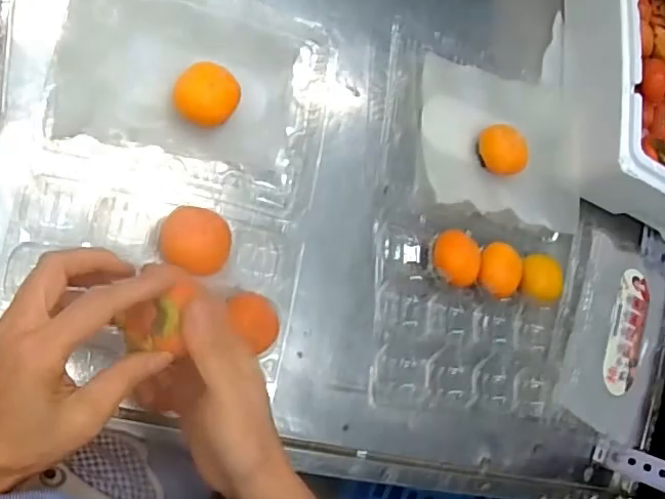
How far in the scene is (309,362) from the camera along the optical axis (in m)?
0.527

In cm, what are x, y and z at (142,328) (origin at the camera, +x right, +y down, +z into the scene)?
(-9.8, 4.0, 31.3)

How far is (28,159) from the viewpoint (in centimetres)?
44.0

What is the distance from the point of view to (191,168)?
49.2 centimetres

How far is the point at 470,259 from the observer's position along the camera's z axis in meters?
0.560

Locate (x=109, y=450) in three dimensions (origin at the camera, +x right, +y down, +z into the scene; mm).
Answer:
(-142, 129, 373)

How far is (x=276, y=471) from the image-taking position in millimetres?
325

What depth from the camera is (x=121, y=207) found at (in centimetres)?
46.7

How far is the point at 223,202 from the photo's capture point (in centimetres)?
49.9

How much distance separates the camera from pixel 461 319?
57.6 cm

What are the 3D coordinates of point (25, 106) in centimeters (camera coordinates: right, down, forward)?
(-22.8, -12.0, 44.1)

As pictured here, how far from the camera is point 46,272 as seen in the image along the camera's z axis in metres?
0.286
